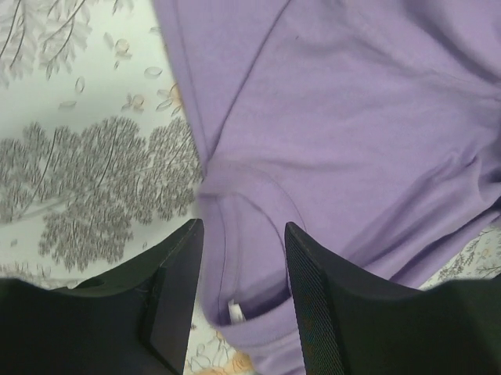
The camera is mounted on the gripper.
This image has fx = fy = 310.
Question: Robot, how far forward along the tool axis is the collar located at (236, 188) from your fingertips?
Answer: Around 4.6 cm

Question: The collar located at (236, 188), left or right of the fingertips, and how much?
Answer: 0.4 cm to the left

